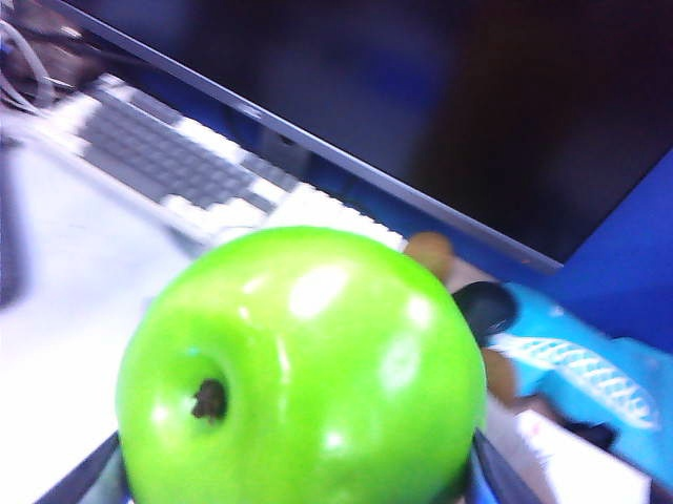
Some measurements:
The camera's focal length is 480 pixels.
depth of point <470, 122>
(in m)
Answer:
Somewhere near 0.364 meters.
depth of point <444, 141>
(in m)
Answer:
Somewhere near 0.383 meters.
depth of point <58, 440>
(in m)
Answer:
Somewhere near 0.374 meters.
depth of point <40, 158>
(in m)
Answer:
Somewhere near 0.569 meters.
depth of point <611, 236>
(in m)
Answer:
Somewhere near 0.496 meters.
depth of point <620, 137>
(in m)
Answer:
Somewhere near 0.324 meters.
